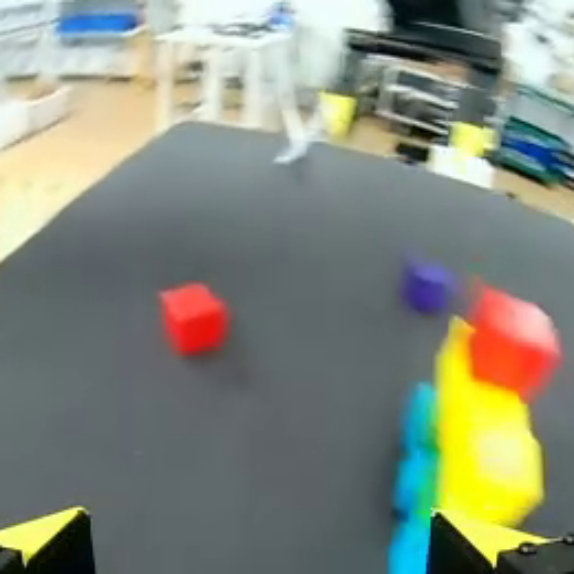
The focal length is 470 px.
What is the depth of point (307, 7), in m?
3.22
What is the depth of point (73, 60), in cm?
373.3
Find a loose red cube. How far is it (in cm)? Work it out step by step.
Location: (190, 316)
Edge pixels: (192, 283), (200, 353)
Apparent size = sqrt((200 - 192)**2 + (353 - 283)**2) = 70 px
True size ~ 4.6 cm
Depth = focal length * true size / apparent size = 470 * 4.6 / 70 = 30.9 cm
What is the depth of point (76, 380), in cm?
27.0
